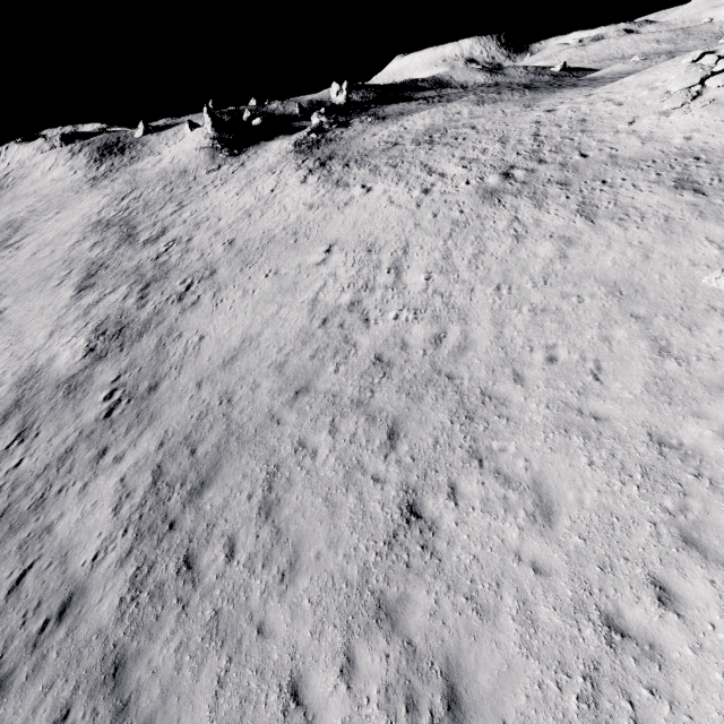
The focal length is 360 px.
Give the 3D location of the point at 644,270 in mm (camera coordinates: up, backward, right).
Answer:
(3109, -12359, 9636)

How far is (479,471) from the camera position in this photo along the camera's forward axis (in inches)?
361

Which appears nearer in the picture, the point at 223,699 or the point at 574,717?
the point at 574,717

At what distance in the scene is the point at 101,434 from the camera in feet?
44.0

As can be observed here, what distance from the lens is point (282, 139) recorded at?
148 feet

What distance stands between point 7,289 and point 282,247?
23.5m

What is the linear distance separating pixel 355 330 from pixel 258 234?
44.5 ft

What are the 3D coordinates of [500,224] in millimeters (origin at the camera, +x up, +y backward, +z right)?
(6561, -17281, 6615)

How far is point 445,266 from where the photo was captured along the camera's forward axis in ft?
53.3

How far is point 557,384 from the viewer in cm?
1030

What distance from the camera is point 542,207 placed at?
17156 mm

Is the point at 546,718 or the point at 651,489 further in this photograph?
the point at 651,489

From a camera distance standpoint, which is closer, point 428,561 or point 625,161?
point 428,561

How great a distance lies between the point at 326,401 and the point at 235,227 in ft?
63.1

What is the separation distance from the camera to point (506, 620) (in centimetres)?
679

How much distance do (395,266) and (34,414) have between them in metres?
17.0

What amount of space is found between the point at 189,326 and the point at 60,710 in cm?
1390

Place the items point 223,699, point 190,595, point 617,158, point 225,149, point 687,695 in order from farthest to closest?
point 225,149, point 617,158, point 190,595, point 223,699, point 687,695

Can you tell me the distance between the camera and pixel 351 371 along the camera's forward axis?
1314 cm

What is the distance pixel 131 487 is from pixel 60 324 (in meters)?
15.6

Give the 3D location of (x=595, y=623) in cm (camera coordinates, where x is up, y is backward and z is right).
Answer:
(-463, -641, 413)

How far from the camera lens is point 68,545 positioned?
10203mm

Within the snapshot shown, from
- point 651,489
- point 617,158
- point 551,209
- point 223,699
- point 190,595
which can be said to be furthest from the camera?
point 617,158
